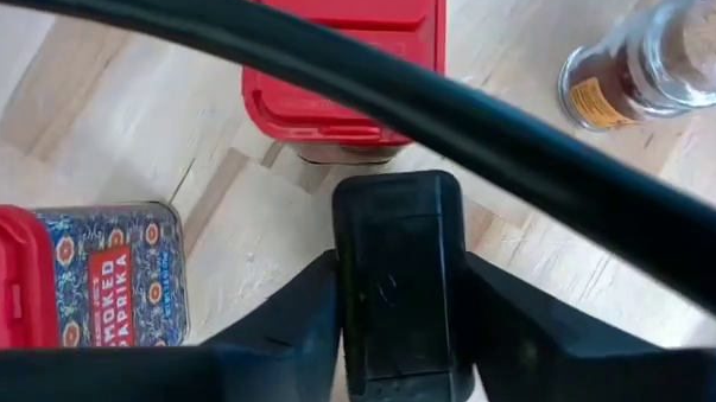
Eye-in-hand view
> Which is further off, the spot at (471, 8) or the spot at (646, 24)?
The spot at (471, 8)
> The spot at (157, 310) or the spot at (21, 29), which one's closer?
The spot at (157, 310)
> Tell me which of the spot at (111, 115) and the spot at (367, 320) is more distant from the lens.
The spot at (111, 115)
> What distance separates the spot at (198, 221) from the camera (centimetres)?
16.8 centimetres
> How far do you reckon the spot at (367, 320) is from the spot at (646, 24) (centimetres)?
13.2 centimetres
